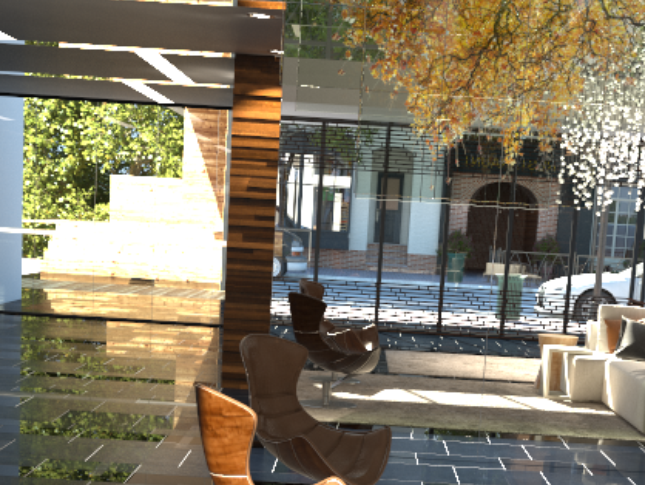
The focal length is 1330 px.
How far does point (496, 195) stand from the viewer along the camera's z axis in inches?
302

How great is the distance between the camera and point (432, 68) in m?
7.67

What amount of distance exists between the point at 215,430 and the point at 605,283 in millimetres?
4586

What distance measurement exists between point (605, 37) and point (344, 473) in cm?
293

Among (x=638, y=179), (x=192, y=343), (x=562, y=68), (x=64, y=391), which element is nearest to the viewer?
(x=562, y=68)

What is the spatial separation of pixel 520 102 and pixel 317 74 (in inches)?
45.1

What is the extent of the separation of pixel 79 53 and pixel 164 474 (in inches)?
225

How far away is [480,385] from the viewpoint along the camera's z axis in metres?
8.61

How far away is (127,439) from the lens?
872 cm

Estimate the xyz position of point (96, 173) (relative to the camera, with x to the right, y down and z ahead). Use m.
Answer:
(-2.94, -0.85, 17.82)

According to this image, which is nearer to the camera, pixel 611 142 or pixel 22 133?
pixel 611 142

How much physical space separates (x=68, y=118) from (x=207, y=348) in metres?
4.50

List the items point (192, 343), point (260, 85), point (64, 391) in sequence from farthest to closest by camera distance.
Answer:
point (192, 343) → point (260, 85) → point (64, 391)

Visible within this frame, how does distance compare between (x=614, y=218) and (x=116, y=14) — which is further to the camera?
(x=116, y=14)

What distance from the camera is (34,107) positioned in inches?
702

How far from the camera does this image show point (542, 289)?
8.59 meters

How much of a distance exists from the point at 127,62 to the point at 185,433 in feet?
15.9

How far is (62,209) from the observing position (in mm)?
17847

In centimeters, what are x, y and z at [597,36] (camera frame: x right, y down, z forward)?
(152, -111, 764)

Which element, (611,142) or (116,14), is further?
(116,14)

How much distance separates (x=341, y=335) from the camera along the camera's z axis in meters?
8.63

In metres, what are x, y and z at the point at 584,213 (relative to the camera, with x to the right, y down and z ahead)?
(1.66, -0.17, 8.57)

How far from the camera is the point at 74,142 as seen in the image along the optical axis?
17.8 metres
